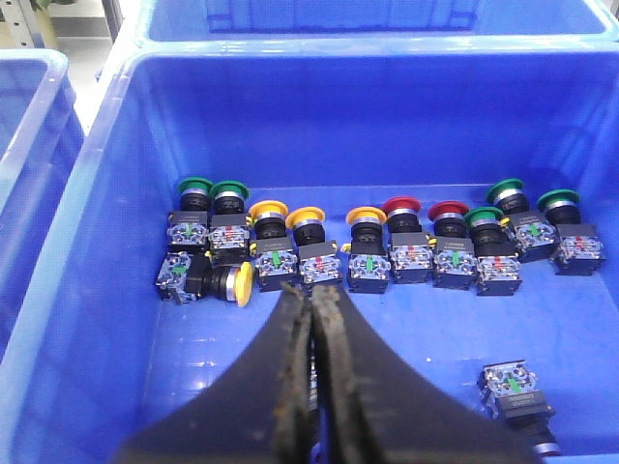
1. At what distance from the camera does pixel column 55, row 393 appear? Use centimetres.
23.8 centimetres.
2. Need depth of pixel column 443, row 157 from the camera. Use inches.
18.7 inches.
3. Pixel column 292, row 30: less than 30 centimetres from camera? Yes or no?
No.
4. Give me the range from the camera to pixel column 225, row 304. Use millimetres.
410 millimetres.
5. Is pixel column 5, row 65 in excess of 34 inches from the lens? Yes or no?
No.
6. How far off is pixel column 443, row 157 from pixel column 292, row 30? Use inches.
12.4 inches.
